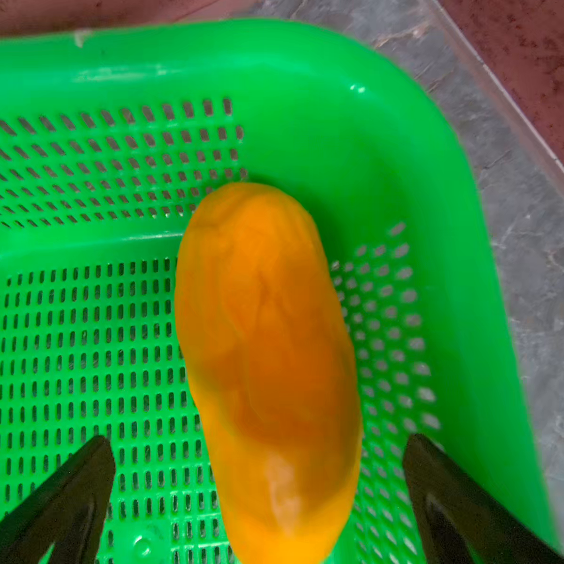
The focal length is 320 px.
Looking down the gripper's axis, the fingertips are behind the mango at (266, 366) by twenty-four millimetres.
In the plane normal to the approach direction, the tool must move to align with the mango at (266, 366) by two millimetres right and twelve millimetres up.
